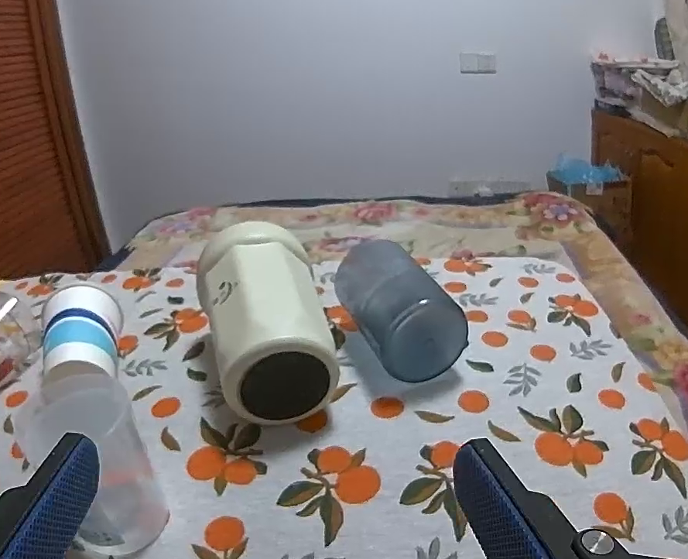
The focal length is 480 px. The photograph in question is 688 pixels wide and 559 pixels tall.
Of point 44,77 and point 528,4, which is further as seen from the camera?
point 528,4

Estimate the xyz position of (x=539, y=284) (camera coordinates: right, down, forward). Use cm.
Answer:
(18.6, 0.3, 42.5)

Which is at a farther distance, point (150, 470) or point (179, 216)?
point (179, 216)

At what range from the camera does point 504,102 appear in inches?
80.77

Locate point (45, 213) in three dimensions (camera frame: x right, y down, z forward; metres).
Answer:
(-0.819, -0.197, 1.126)

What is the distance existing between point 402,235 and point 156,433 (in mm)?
1042

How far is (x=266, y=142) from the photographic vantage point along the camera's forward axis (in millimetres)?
2182

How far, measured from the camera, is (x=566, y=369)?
313mm

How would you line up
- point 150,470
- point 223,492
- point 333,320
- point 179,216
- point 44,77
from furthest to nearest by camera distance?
point 179,216, point 44,77, point 333,320, point 223,492, point 150,470

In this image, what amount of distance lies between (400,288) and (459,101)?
2.01m

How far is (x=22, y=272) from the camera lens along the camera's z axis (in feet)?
3.34

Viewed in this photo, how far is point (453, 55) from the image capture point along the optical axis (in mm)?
1966

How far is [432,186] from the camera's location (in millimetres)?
2258

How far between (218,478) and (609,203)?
1.92 meters

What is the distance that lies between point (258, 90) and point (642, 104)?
5.547 ft

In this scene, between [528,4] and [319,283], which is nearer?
[319,283]

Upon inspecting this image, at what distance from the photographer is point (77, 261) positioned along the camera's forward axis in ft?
4.17

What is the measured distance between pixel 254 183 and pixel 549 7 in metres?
1.70

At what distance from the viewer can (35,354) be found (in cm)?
35.9

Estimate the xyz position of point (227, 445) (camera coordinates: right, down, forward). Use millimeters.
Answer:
(-69, 100, 267)

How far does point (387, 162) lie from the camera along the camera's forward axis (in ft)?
7.26

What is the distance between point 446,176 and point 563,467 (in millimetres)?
2118

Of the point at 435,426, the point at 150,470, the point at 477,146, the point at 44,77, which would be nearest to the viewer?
the point at 150,470
